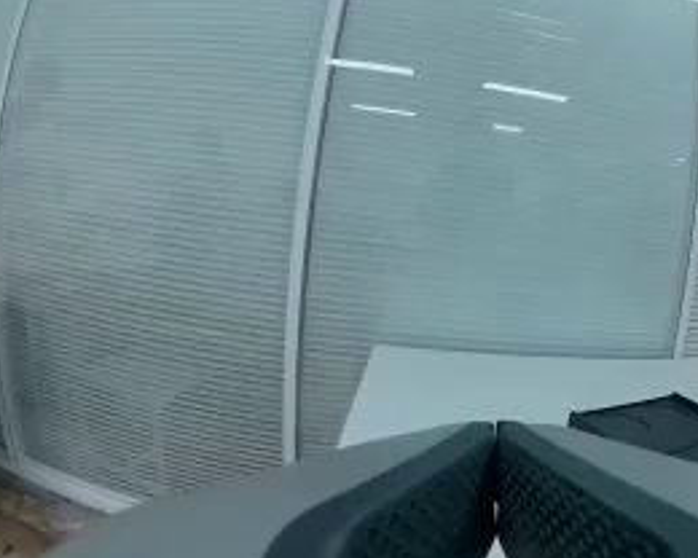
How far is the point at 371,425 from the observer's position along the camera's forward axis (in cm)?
69.7

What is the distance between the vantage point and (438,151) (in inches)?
40.73

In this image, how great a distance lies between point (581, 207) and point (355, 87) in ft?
2.356

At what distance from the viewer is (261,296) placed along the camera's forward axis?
3.860 feet

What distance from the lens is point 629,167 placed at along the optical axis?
0.950 metres

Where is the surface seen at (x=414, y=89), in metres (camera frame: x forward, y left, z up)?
(1.023, -0.155, 0.510)

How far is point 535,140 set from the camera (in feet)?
3.231

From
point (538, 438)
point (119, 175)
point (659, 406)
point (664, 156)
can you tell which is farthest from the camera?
point (119, 175)

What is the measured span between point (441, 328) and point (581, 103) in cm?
76.4

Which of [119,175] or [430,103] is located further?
[119,175]

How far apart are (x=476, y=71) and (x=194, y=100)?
2.639 ft

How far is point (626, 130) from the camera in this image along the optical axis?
93.5cm

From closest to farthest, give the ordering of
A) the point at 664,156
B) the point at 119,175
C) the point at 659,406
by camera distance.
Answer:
the point at 659,406
the point at 664,156
the point at 119,175

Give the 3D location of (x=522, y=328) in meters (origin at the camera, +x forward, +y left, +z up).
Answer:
(1.057, -0.467, -0.148)

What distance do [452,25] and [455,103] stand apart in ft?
0.766

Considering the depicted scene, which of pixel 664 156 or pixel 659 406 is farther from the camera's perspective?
pixel 664 156

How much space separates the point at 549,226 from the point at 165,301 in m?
1.123

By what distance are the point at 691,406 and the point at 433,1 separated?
1.183m

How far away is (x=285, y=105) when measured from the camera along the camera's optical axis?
1.093m

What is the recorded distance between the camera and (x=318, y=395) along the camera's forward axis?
1.179 meters

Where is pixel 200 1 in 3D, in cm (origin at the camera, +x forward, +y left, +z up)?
(110.2, 49.9, 79.6)

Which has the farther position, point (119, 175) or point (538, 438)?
point (119, 175)

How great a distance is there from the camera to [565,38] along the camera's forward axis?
927 mm
